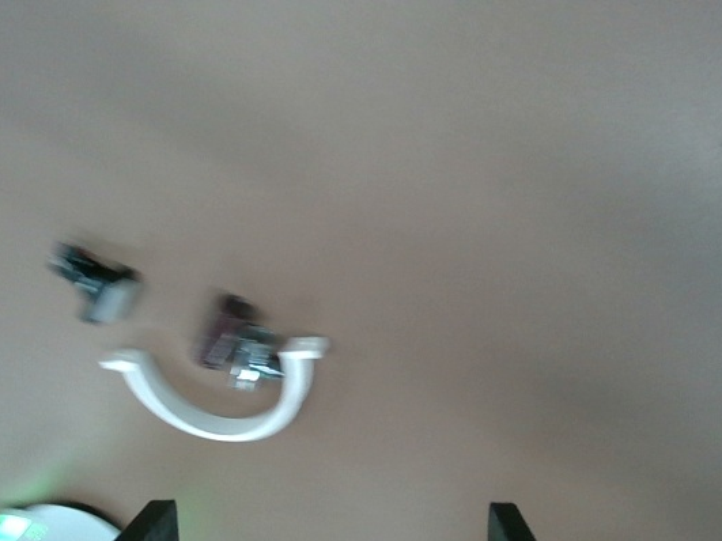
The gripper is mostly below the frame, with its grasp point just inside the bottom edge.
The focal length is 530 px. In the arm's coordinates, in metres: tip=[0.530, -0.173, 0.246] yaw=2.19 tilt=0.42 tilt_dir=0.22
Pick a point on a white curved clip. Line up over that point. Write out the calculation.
White curved clip: pixel (133, 363)
Where the gripper would land: (410, 258)
Gap right in the picture ~ -0.245 m
Gap up in the picture ~ -0.106 m
Picture right, in the arm's axes = (cos(yaw), sin(yaw)) = (cos(2.19), sin(2.19)) = (-0.580, 0.814)
Picture up, in the arm's axes = (-sin(yaw), cos(yaw)) = (-0.814, -0.580)
Move = gap right * picture right + gap up * picture up = -0.245 * (-0.580, 0.814) + (-0.106) * (-0.814, -0.580) = (0.228, -0.138) m
Goal = tip + move = (0.530, -0.173) + (0.228, -0.138) = (0.758, -0.311) m
Length of the move = sqrt(0.228**2 + (-0.138)**2) = 0.267 m
Lined up before the move (within 0.02 m)? 0.267 >= 0.02, so no
